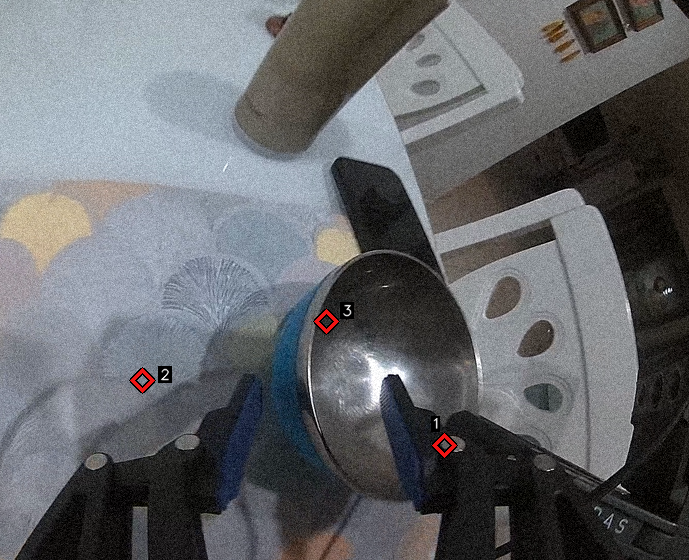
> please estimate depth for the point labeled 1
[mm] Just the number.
75
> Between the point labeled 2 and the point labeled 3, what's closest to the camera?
point labeled 2
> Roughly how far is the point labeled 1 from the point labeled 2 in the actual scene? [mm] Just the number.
131
